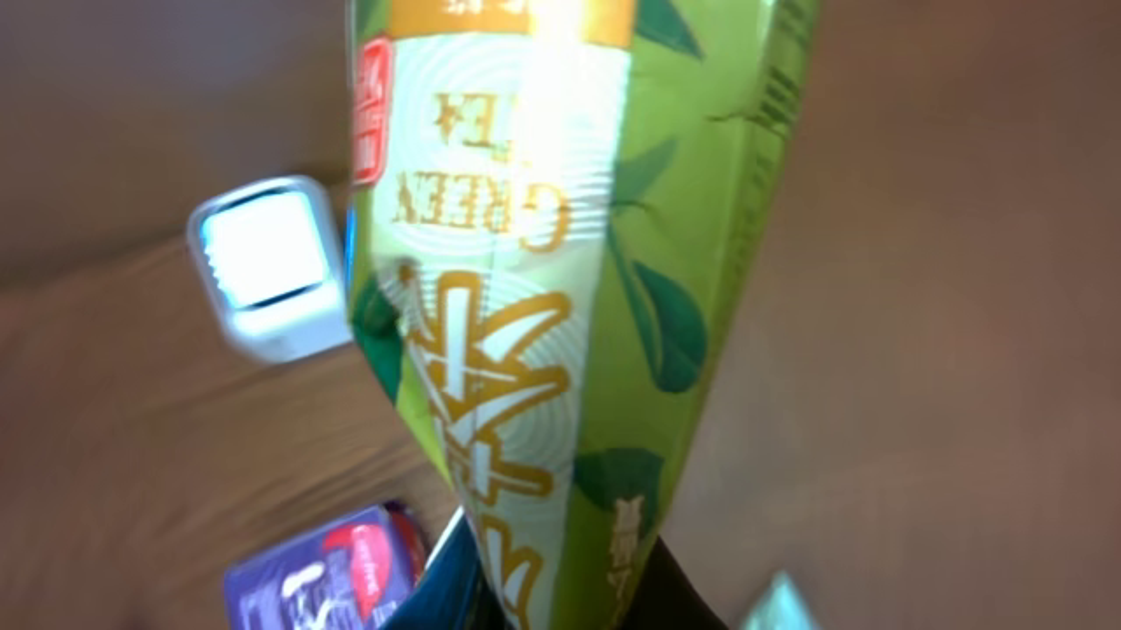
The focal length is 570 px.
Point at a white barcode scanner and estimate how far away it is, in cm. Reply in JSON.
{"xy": [263, 237], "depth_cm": 42.8}
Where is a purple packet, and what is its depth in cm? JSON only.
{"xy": [328, 583], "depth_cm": 35.8}
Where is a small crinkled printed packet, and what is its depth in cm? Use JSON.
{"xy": [573, 123], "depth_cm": 5.8}
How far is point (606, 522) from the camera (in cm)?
6.5
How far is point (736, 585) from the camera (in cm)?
38.1
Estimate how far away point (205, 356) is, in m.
0.491
